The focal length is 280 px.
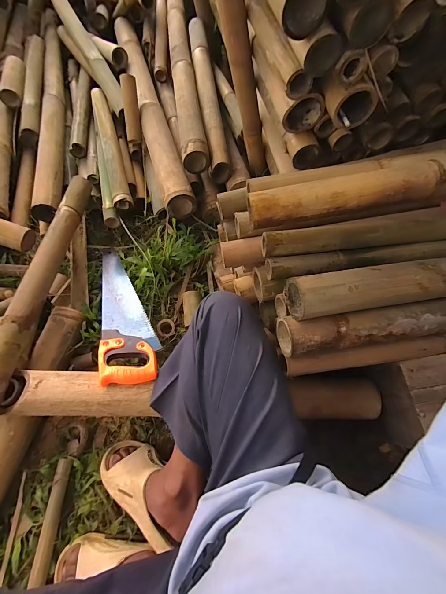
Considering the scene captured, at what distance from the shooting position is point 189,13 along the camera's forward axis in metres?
1.26

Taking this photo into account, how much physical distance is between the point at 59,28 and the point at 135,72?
1.464 feet

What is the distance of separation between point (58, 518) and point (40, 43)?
1576mm

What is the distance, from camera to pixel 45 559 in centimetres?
55.5

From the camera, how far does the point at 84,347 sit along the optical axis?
2.445 ft

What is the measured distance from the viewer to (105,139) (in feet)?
3.01

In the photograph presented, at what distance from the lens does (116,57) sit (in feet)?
3.47

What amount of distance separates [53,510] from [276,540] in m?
0.56

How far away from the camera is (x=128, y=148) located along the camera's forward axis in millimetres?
1002

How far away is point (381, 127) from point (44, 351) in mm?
893

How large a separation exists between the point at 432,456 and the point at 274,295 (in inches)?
13.46

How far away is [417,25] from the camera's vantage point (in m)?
0.42

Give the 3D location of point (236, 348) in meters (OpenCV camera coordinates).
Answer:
(0.023, 0.087, 0.480)

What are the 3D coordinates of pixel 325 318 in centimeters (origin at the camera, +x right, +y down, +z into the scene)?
(16.7, 3.5, 46.6)

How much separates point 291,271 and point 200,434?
0.33 metres

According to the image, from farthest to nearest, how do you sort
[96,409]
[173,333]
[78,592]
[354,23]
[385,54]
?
[173,333] → [96,409] → [385,54] → [354,23] → [78,592]

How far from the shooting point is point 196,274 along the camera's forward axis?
0.84 metres

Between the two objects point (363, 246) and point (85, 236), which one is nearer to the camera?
point (363, 246)

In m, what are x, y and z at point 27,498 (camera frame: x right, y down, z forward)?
(-0.416, 0.431, 0.607)

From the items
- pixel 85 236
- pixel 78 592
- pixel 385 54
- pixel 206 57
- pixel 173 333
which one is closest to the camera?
pixel 78 592

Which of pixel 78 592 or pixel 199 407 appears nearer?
pixel 78 592

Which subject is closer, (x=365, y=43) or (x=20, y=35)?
(x=365, y=43)

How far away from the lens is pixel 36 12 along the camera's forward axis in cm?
116.8
